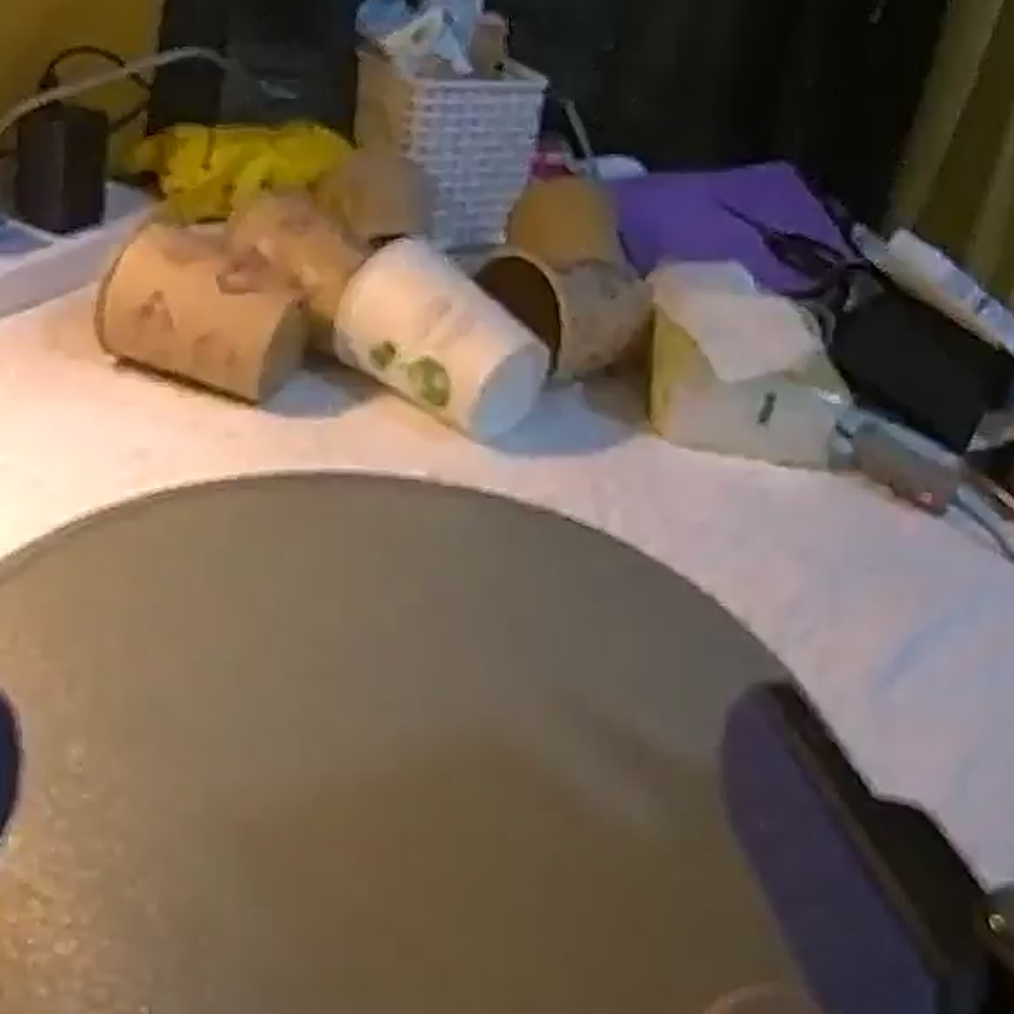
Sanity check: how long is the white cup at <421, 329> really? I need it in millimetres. 101 millimetres
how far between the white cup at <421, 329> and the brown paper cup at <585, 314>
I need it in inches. 3.3 inches
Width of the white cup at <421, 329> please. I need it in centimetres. 6.0 centimetres
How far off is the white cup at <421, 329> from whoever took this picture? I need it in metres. 0.472 metres
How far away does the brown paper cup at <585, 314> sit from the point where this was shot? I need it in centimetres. 49.6 centimetres
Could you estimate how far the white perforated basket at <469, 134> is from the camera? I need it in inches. 25.2 inches
